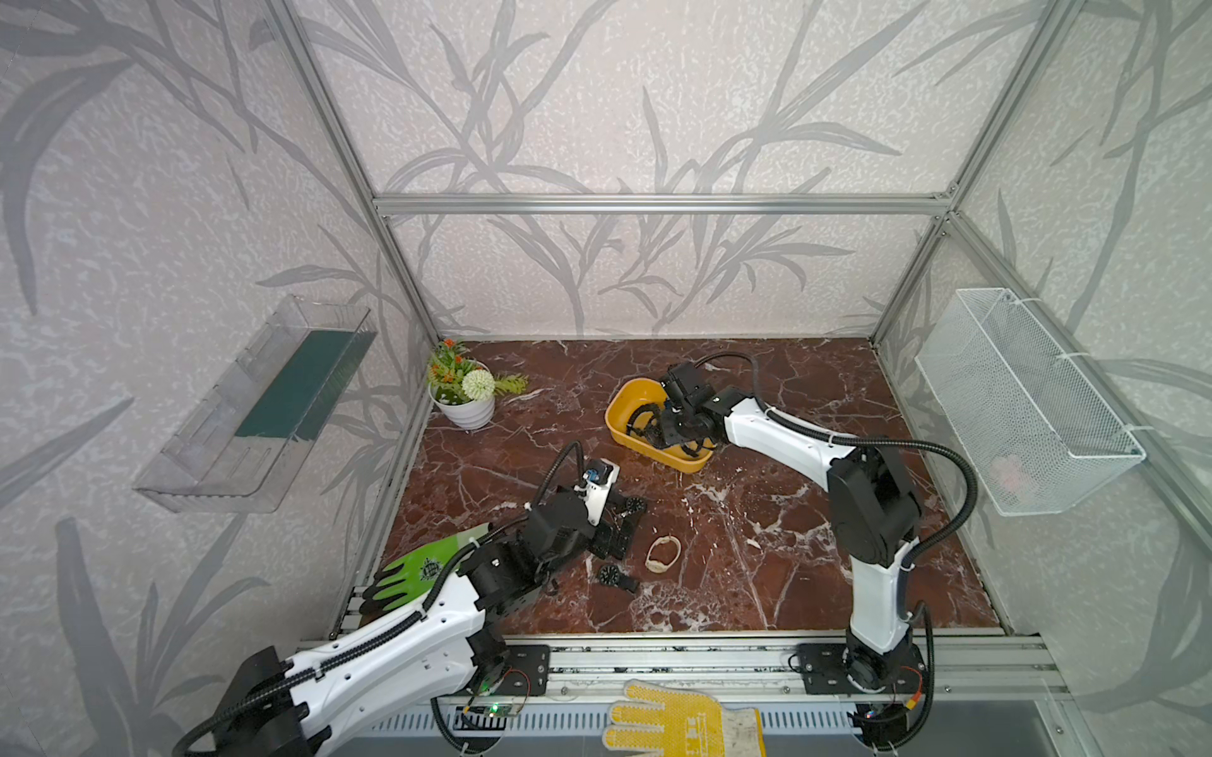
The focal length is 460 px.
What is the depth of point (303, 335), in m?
0.791
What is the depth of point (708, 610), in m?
0.811
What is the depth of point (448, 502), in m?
0.940
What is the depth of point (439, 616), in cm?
50.7
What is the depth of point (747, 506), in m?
0.937
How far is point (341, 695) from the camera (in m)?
0.439
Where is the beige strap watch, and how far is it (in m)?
(657, 566), 0.839 m
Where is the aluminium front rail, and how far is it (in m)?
(500, 668), 0.663 m
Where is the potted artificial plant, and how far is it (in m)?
(463, 390), 0.940 m
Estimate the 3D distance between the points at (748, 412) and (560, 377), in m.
0.610
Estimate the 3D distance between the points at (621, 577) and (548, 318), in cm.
67.9
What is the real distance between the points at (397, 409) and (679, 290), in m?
0.737
